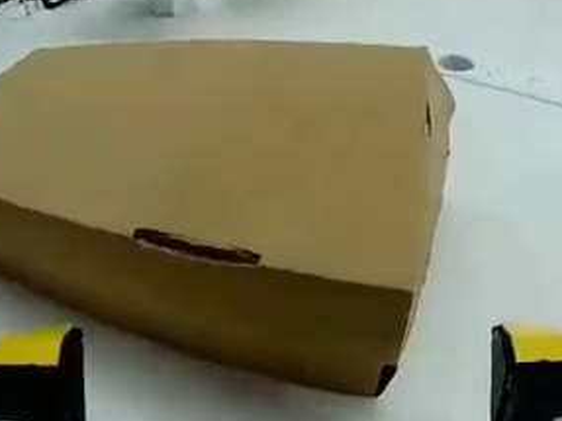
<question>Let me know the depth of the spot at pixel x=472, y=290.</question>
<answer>About 194 mm.</answer>
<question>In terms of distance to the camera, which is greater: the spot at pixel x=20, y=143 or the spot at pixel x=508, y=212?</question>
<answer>The spot at pixel x=508, y=212 lies farther out.</answer>
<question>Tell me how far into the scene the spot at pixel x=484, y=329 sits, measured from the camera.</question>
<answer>The depth is 177 mm.</answer>
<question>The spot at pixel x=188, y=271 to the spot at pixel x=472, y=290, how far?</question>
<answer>Approximately 147 mm.</answer>
